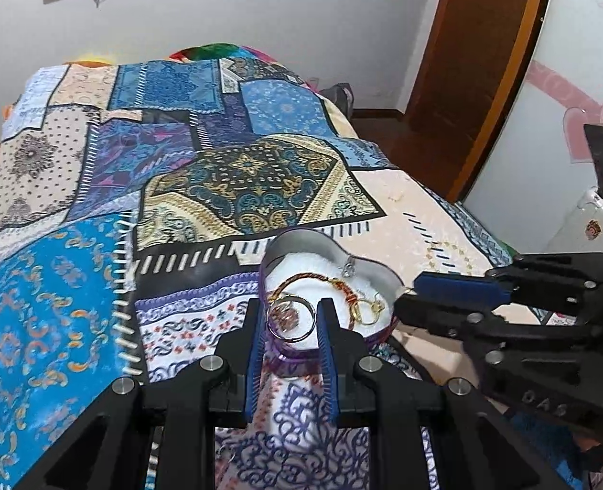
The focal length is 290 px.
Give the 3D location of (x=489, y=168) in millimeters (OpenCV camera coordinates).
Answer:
(809, -317, 1048)

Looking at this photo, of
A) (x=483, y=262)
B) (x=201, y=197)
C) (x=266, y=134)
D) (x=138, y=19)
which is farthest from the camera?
(x=138, y=19)

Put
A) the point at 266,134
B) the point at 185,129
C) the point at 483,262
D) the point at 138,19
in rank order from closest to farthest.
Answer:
1. the point at 483,262
2. the point at 185,129
3. the point at 266,134
4. the point at 138,19

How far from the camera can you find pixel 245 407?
0.069m

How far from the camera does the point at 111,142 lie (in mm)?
408

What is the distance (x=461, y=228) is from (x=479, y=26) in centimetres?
183.9

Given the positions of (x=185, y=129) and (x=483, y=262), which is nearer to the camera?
(x=483, y=262)

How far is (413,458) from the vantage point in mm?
47

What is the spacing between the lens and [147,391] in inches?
2.57

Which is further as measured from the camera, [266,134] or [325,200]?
[266,134]

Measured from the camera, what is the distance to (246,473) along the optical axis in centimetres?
12.9

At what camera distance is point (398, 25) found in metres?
1.481

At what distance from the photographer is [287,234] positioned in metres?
0.210

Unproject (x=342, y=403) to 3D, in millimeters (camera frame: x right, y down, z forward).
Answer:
(11, 42, 69)

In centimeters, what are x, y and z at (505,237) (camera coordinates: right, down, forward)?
(88.8, -2.2, 105.4)

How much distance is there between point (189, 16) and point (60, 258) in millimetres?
1329

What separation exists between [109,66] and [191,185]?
583 millimetres

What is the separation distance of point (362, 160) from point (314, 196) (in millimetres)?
110

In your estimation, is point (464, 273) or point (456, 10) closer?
point (464, 273)

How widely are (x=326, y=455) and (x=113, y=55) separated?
1494mm

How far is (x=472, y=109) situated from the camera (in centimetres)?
148.0

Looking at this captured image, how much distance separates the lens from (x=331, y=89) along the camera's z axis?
150.8cm

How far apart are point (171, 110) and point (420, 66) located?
6.480 ft
